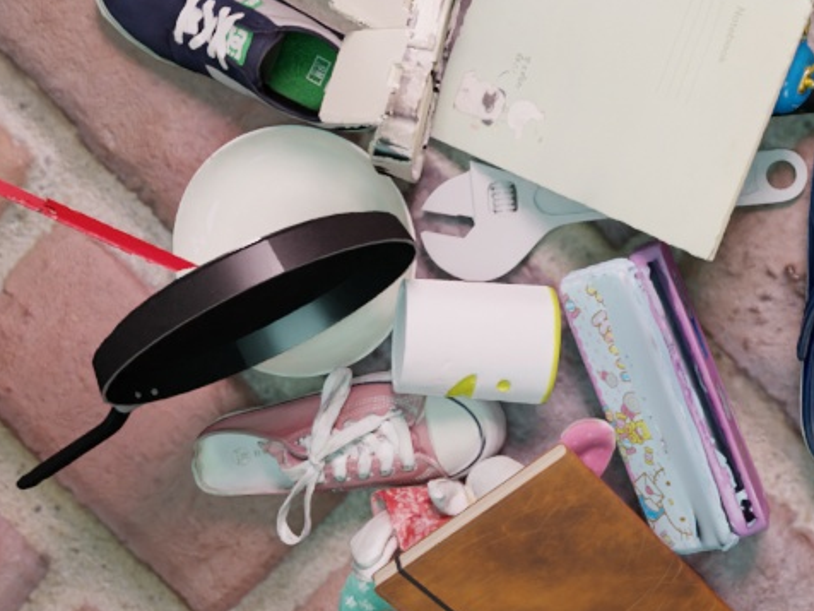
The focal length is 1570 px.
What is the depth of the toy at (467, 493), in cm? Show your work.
Edge pixels: (350, 551), (613, 429)
Real size across the view ~ 20.3 cm
Size in the image = sqrt((613 - 350)**2 + (551 - 429)**2) = 290 px
Distance from the camera = focal length * real size / size in the image = 1570 * 20.3 / 290 = 109.9 cm
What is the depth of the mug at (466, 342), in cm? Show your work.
Edge pixels: (391, 341), (561, 341)
Real size across the view ~ 11.8 cm
Size in the image = 561 - 391 = 170 px
Distance from the camera = focal length * real size / size in the image = 1570 * 11.8 / 170 = 109.0 cm
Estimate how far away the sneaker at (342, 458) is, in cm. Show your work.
Edge pixels: (192, 469), (504, 416)
Real size across the view ~ 22.9 cm
Size in the image = sqrt((504 - 192)**2 + (469 - 416)**2) = 316 px
Distance from the camera = focal length * real size / size in the image = 1570 * 22.9 / 316 = 113.8 cm
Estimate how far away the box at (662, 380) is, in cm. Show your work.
Edge pixels: (607, 261), (724, 550)
Real size across the view ~ 21.4 cm
Size in the image = sqrt((724 - 607)**2 + (550 - 261)**2) = 312 px
Distance from the camera = focal length * real size / size in the image = 1570 * 21.4 / 312 = 107.7 cm
